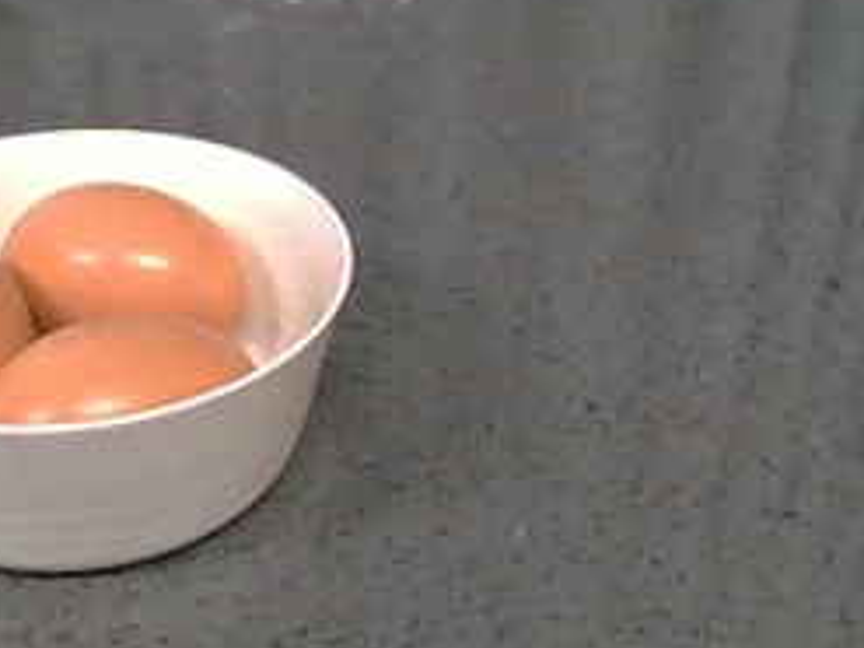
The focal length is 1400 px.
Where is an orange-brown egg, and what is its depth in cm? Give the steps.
Location: (106, 246)
Endpoints: (5, 254), (239, 258)
Span in pixels = √((239 − 5)² + (258 − 254)²) = 234 px
Actual span ≈ 5.2 cm
Depth = focal length × actual span / span in pixels = 1400 × 5.2 / 234 = 31.1 cm
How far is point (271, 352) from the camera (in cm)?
31.2
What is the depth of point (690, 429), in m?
0.31
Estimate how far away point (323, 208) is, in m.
0.30
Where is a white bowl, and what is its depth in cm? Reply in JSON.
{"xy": [106, 492], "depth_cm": 24.8}
